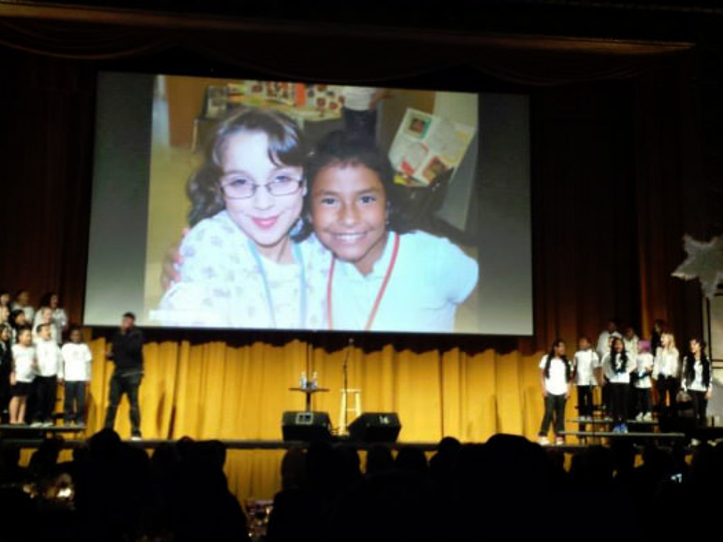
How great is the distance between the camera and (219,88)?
49.2 feet

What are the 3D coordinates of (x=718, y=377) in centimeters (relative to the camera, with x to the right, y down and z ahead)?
(463, 139, 1374)

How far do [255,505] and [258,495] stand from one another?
734 centimetres

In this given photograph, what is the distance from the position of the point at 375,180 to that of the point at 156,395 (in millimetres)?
4363

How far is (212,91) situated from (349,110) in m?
1.97

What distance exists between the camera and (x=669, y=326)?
14.9 meters

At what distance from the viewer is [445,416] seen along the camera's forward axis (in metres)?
15.6

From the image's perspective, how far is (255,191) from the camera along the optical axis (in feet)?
48.2

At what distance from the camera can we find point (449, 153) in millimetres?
15194

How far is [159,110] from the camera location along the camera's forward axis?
586 inches

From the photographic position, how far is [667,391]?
13.8m

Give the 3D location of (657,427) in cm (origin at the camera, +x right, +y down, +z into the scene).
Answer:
(384, 203, 1370)

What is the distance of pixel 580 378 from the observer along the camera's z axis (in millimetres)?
13945

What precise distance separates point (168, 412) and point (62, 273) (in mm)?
2461

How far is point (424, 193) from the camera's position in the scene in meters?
15.0

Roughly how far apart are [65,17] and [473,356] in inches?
298

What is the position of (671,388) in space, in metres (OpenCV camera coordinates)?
(3.94, 1.50, 13.44)

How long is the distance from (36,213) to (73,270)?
94cm
